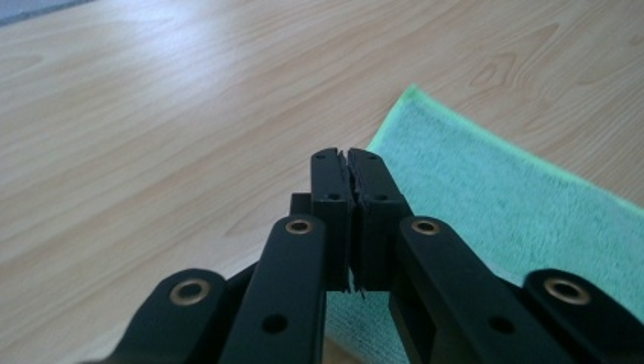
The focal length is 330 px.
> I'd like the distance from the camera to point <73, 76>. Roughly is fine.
Approximately 202 mm.
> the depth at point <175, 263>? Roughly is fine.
Approximately 153 mm.
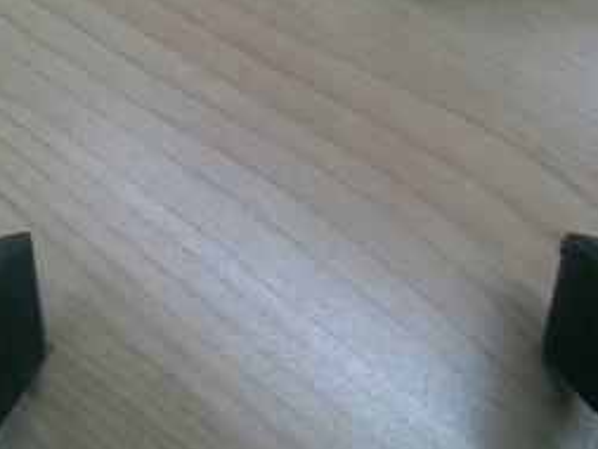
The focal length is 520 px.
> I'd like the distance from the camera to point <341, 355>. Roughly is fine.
Approximately 98 mm.
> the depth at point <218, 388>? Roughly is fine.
Approximately 93 mm.
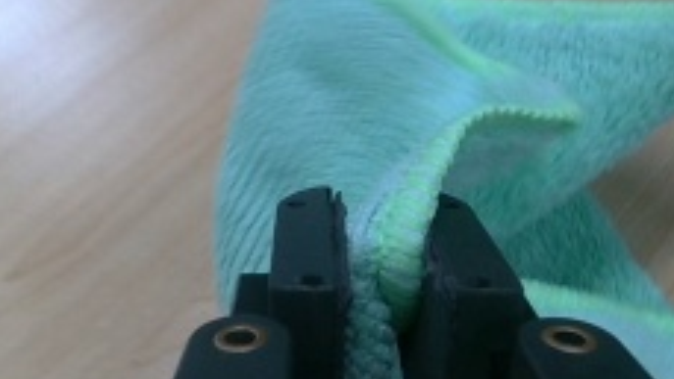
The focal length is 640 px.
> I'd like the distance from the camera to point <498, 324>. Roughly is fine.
Approximately 82 mm.
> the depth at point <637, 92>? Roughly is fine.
Approximately 163 mm.
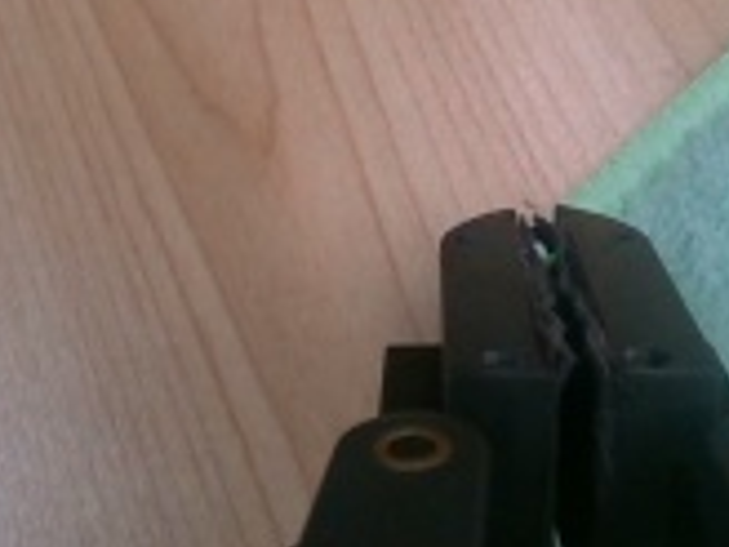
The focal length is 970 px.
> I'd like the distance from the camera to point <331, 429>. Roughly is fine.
Approximately 115 mm.
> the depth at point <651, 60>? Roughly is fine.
Approximately 125 mm.
